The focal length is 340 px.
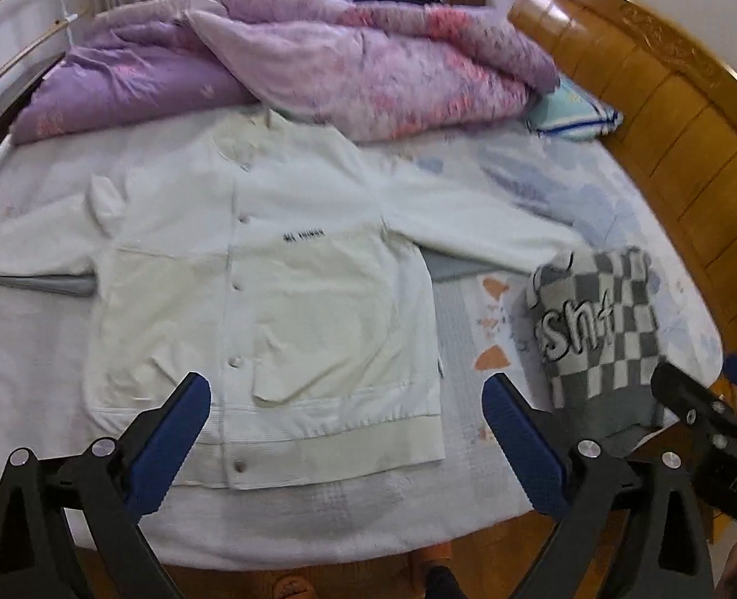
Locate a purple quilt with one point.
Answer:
(289,60)

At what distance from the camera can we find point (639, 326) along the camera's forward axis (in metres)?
0.452

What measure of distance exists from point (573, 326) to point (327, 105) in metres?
0.642

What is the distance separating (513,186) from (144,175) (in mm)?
805

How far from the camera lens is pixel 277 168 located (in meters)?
0.591

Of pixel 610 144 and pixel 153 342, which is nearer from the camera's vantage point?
pixel 153 342

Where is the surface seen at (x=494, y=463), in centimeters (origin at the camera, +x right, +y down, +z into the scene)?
(18.0, 23.3, 42.0)

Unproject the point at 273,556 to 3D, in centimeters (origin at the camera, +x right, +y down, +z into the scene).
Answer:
(-10.9, 31.7, 31.7)

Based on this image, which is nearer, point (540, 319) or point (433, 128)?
point (540, 319)

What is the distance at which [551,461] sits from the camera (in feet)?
0.245

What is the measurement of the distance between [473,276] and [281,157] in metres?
0.424

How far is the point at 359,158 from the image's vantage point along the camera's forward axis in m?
0.634

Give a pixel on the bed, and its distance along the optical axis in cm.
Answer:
[346, 528], 35.7 cm

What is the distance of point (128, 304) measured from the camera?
41.1 cm

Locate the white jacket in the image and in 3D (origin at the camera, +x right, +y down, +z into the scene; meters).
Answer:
[263, 300], at (-0.148, 0.002, 0.466)

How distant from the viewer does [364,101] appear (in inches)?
25.87

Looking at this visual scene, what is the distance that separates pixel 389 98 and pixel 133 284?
0.632m

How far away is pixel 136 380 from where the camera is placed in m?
0.363

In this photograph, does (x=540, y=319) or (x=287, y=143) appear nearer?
(x=540, y=319)

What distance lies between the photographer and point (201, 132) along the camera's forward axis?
2.093 feet
